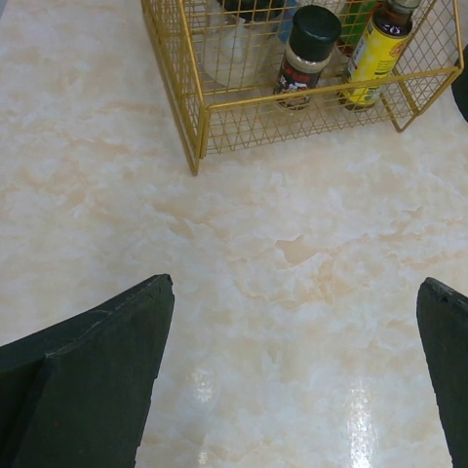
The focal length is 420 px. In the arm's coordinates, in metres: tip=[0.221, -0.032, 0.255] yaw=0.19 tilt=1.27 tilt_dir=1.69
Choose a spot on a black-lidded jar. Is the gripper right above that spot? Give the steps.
Black-lidded jar: pixel (316, 24)
Where the gripper would land: (224, 360)
Gap right in the image ≈ 0.045 m
Gap up in the image ≈ 0.248 m
Image right, in the arm's axes = (cos(yaw), sin(yaw)) = (cos(0.19), sin(0.19)) = (0.982, 0.189)
Image up, in the arm's axes = (-sin(yaw), cos(yaw)) = (-0.189, 0.982)
Move = gap right * image right + gap up * image up = 0.045 * (0.982, 0.189) + 0.248 * (-0.189, 0.982) = (-0.003, 0.252) m
Target = tip + move = (0.221, -0.032) + (-0.003, 0.252) = (0.218, 0.220) m
Length of the move = sqrt((-0.003)^2 + 0.252^2) = 0.252 m
Lined up (within 0.02 m)? 0.252 >= 0.02, so no
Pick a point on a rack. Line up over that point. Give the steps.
Rack: pixel (230, 119)
Where the gripper would land: (224, 360)
Gap right in the image ≈ -0.010 m
Gap up in the image ≈ 0.250 m
Image right, in the arm's axes = (cos(yaw), sin(yaw)) = (cos(0.19), sin(0.19)) = (0.982, 0.189)
Image up, in the arm's axes = (-sin(yaw), cos(yaw)) = (-0.189, 0.982)
Move = gap right * image right + gap up * image up = -0.010 * (0.982, 0.189) + 0.250 * (-0.189, 0.982) = (-0.057, 0.244) m
Target = tip + move = (0.221, -0.032) + (-0.057, 0.244) = (0.164, 0.212) m
Length of the move = sqrt((-0.057)^2 + 0.244^2) = 0.251 m
Lined up already (within 0.02 m)? 0.251 >= 0.02, so no
